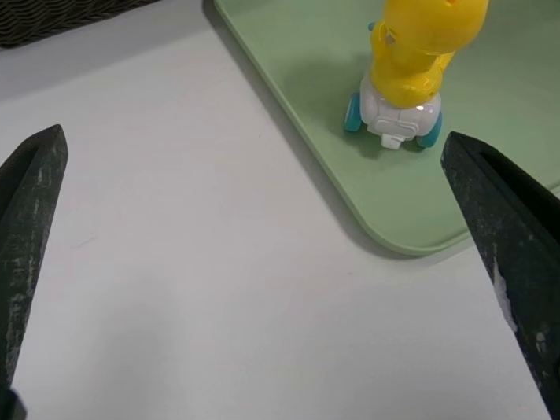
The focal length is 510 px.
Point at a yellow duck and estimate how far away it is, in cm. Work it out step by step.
Position in the image: (429, 24)
Edges: (379, 21), (455, 51)
Apparent span = √((455 - 379)² + (51 - 21)²) = 82 px
True span ≈ 4.3 cm
Distance = focal length × true span / apparent span = 510 × 4.3 / 82 = 26.7 cm
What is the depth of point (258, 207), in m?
0.306
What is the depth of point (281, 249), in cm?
29.1
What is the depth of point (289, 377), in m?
0.254
